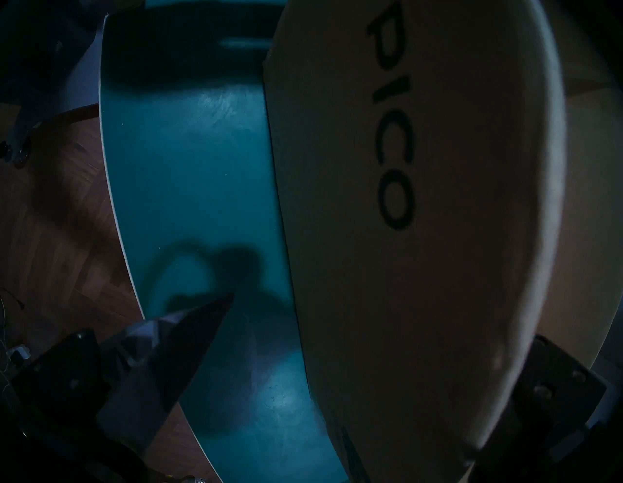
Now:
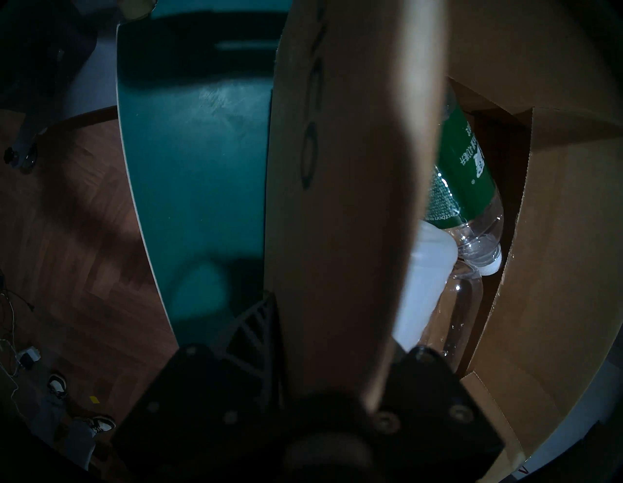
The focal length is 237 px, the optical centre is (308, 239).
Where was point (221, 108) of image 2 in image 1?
[222, 119]
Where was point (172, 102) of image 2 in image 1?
[163, 110]
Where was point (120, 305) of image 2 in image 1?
[110, 307]
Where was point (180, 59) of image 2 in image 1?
[175, 58]
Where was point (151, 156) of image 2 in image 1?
[137, 174]
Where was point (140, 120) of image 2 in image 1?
[124, 130]
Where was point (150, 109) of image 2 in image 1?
[137, 117]
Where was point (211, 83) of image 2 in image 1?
[211, 89]
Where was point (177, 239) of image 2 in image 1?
[167, 271]
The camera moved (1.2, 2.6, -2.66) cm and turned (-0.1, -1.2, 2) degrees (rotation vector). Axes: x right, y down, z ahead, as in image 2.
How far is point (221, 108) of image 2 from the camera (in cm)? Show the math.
Match in image 1: (222, 119)
Lens distortion: too large to triangulate
Depth by eye ≈ 17.8 cm
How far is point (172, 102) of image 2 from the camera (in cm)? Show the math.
Match in image 1: (163, 110)
Lens distortion: too large to triangulate
Depth by eye ≈ 16.5 cm
